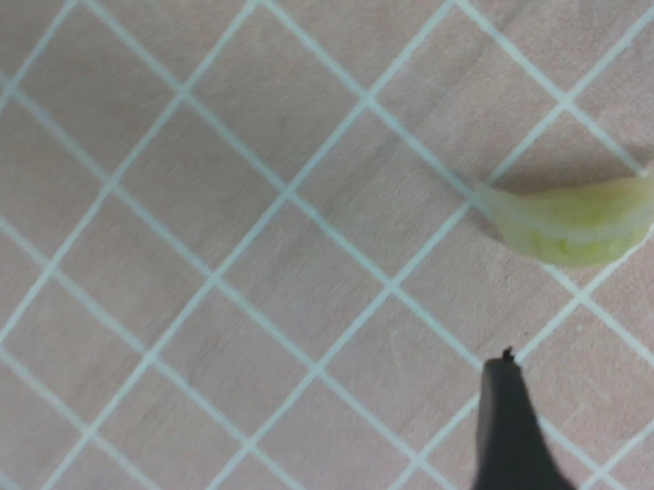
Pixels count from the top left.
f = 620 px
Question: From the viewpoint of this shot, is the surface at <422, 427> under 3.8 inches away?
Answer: No.

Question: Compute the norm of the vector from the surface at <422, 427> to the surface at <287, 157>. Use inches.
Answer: 4 inches.

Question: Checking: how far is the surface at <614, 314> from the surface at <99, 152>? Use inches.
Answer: 7 inches.

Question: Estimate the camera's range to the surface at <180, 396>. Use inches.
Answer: 9 inches.

